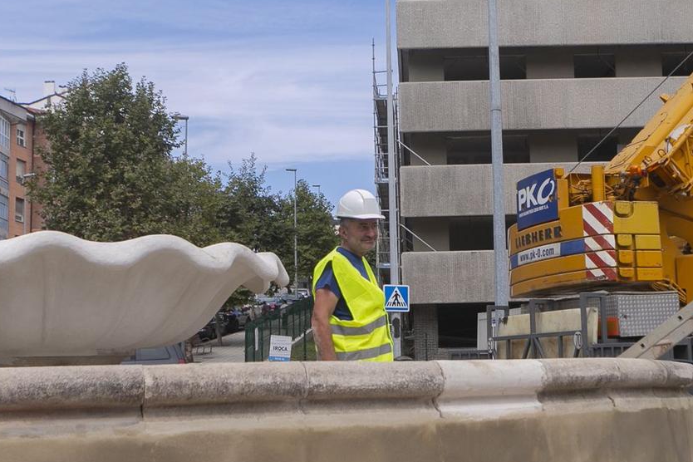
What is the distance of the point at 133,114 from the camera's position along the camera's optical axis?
31.6 m

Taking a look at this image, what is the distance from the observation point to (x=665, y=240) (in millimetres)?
14221

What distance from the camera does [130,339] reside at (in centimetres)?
551

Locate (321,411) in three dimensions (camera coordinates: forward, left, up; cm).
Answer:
(466, 9, -71)

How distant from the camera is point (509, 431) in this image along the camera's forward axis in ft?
16.3

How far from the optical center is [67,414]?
14.4 ft

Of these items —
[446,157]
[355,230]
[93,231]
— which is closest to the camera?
[355,230]

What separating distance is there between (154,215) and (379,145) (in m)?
15.4

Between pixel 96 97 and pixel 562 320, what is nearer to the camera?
pixel 562 320

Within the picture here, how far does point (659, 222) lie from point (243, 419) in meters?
10.1

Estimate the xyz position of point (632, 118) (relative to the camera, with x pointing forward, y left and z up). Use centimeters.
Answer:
(3566, -876, 344)

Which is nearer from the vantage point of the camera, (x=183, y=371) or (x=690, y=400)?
(x=183, y=371)

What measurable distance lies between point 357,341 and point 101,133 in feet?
87.1

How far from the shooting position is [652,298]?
12169 mm

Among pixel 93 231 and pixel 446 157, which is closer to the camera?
pixel 93 231

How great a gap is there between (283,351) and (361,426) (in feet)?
43.5

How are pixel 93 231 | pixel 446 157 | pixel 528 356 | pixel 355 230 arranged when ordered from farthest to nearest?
pixel 446 157
pixel 93 231
pixel 528 356
pixel 355 230

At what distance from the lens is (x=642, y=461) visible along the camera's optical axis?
5740 mm

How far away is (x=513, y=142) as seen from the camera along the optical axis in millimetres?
36661

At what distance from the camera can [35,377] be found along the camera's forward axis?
432 centimetres

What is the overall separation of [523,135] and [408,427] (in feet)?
106

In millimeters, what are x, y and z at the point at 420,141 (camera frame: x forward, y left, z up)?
(36500, -2295, 2776)

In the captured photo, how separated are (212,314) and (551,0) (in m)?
31.6
